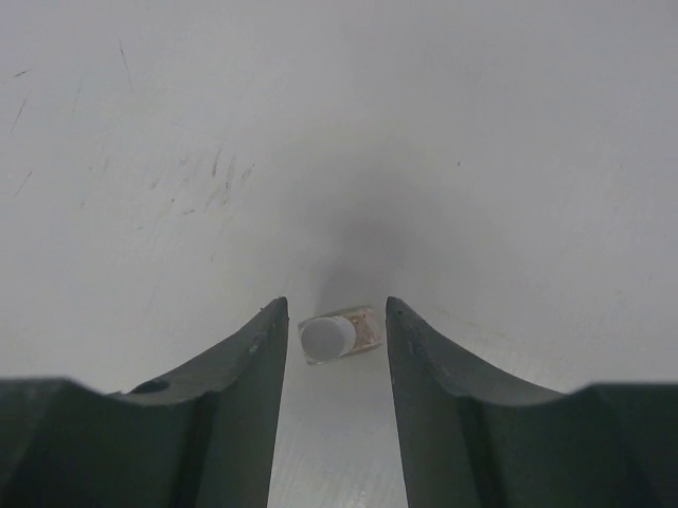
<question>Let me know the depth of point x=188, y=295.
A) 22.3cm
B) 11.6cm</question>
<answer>A)</answer>
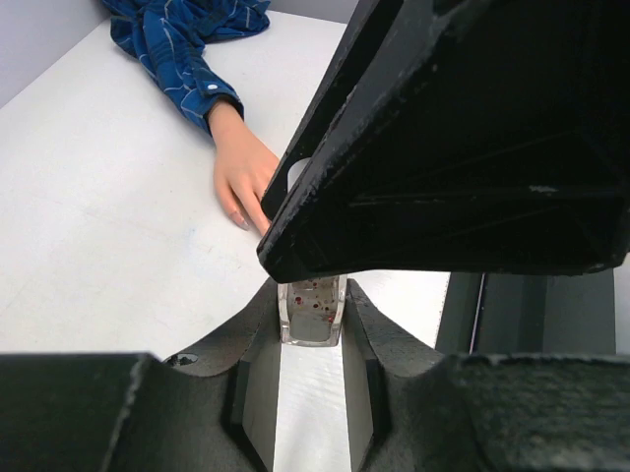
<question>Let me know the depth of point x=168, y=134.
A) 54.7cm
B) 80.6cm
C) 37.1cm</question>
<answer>A)</answer>
